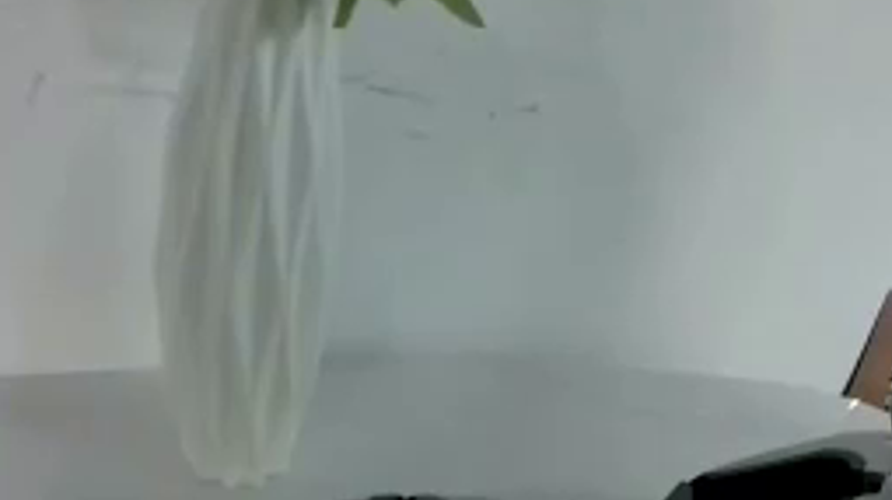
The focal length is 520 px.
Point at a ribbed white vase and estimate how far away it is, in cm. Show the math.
Pixel: (246, 250)
Opposite edges: (160, 227), (334, 245)
Span in the image = √((334 - 160)² + (245 - 227)²) = 175 px
Physical span ≈ 6.4 cm
Depth = focal length · physical span / span in the image = 520 · 6.4 / 175 = 19.0 cm
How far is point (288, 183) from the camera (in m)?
0.177
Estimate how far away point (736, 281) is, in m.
0.566
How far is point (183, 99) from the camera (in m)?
0.174
